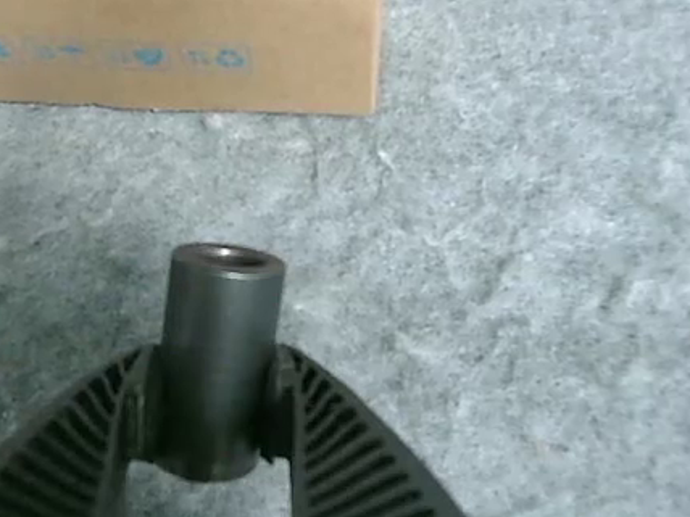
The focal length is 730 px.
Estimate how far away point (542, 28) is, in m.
0.212
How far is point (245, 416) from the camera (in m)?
0.121
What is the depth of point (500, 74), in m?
0.207
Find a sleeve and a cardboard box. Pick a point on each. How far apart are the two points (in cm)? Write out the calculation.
Sleeve: at (223, 327), depth ~ 11.6 cm
Cardboard box: at (118, 52), depth ~ 19.7 cm
Difference across the image ~ 7.1 cm
Depth difference = 19.7 - 11.6 = 8.1 cm
Straight-line distance = sqrt(difference across the image**2 + depth difference**2) = sqrt(7.1**2 + 8.1**2) = 10.8 cm
